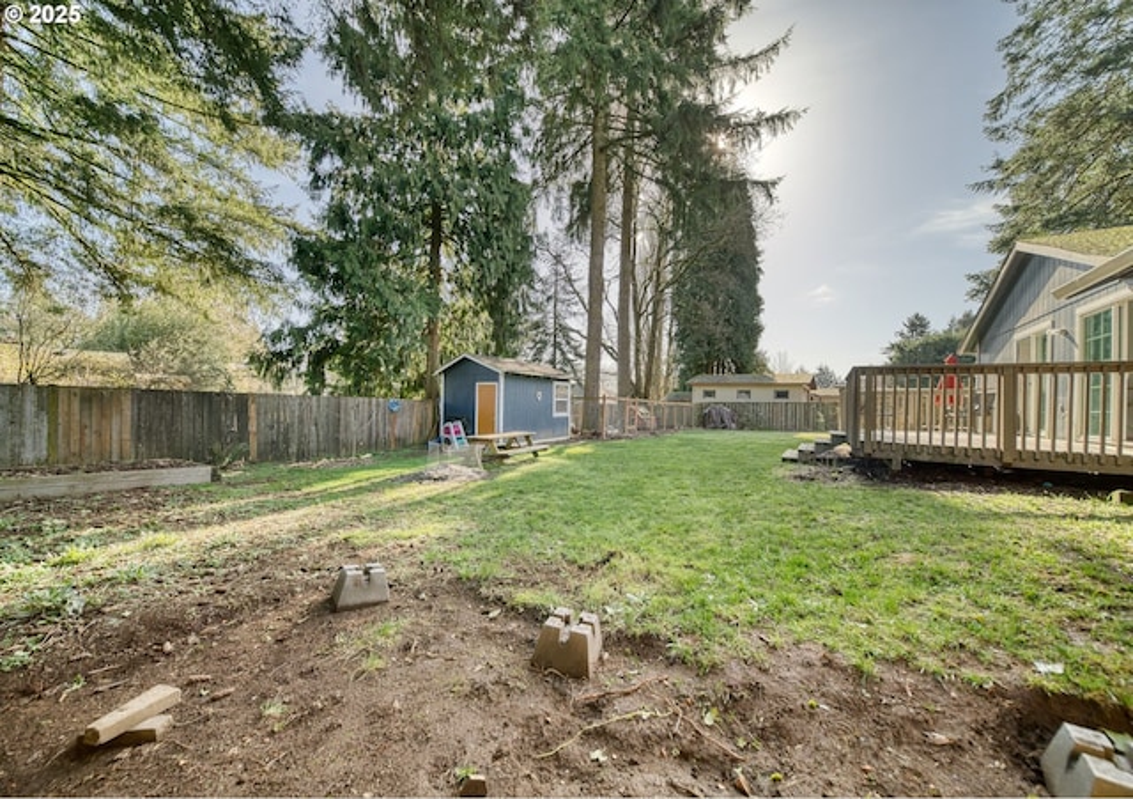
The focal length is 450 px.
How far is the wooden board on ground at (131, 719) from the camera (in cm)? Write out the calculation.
Edge pixels: (85, 745), (180, 689)
True size ≈ 40.0 cm
Size in pixels = √((180 − 85)² + (745 − 689)²) = 110 px
Depth = focal length × true size / size in pixels = 450 × 40.0 / 110 = 163.6 cm
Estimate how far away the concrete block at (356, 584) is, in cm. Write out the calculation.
Edge pixels: (331, 591), (389, 591)
True size ≈ 33.5 cm
Size in pixels = 389 − 331 = 58 px
Depth = focal length × true size / size in pixels = 450 × 33.5 / 58 = 259.9 cm
